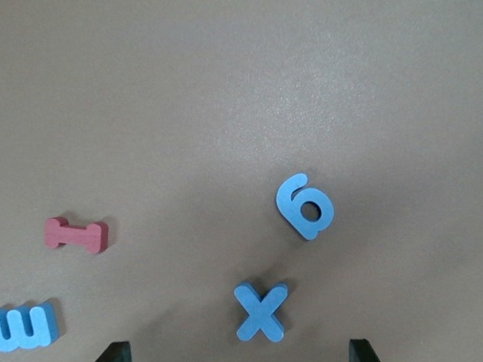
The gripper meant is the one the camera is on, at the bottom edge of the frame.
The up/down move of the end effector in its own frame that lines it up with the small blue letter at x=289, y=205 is 5.9 cm up.
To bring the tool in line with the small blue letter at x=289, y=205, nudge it right.
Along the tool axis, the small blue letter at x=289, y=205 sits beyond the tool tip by 3.6 cm.
